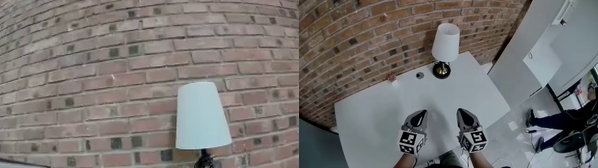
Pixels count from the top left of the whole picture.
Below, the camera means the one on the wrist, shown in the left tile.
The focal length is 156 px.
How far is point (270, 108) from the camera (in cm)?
54.8
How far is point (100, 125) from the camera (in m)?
0.566
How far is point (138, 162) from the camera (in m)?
0.544
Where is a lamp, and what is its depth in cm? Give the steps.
Pixel: (202, 122)
Edge pixels: (176, 135), (230, 135)
Span in the image = 230 - 176 = 54 px
Physical span ~ 14.3 cm
Depth = focal length * physical span / span in the image = 156 * 14.3 / 54 = 41.3 cm
